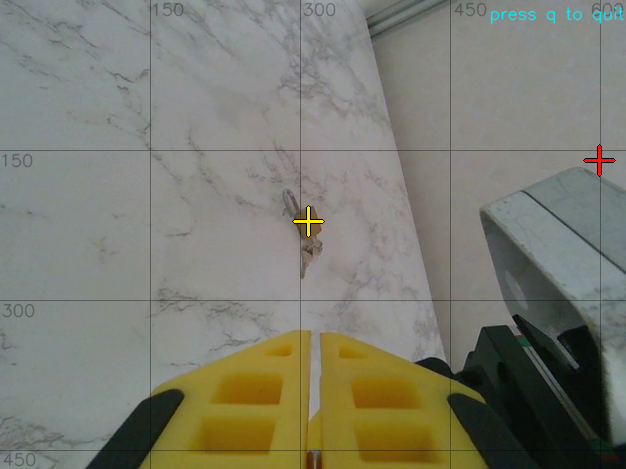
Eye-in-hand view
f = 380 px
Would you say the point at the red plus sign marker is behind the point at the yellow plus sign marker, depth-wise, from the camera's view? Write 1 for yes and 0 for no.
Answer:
1
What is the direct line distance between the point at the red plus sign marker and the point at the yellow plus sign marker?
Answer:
around 53.5 cm
